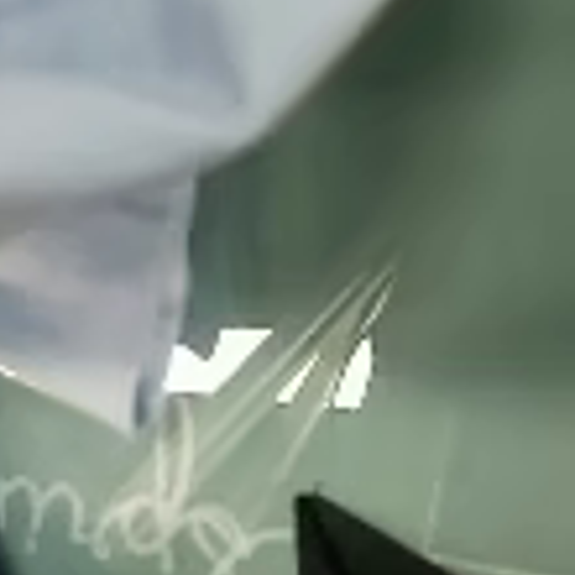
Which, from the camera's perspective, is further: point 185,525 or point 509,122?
point 185,525

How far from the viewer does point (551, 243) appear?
5.57 inches

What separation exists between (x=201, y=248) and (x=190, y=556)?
0.215 ft

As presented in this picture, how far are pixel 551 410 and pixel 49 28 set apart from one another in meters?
0.09

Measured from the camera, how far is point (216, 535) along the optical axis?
0.20 meters

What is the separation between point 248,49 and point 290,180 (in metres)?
0.02

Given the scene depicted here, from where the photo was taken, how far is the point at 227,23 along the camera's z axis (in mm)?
151

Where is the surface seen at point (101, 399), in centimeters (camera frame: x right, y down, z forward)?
(-3.1, 1.9, 19.7)

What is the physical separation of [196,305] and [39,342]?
3.6cm

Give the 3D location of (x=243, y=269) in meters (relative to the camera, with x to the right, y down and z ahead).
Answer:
(-0.006, -0.003, 0.167)

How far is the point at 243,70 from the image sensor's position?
6.03 inches

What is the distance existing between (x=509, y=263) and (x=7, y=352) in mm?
94

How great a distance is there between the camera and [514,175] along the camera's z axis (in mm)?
139

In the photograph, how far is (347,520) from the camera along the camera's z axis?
7.15 inches

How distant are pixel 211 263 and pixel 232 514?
0.05 m

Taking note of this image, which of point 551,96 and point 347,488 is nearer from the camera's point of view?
point 551,96

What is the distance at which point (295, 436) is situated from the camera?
179 millimetres

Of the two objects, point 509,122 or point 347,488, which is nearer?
point 509,122

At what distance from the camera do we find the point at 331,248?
15.8 cm

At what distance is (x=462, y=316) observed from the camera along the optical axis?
0.15 meters

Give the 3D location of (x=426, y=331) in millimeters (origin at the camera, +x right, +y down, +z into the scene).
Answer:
(17, 6, 157)
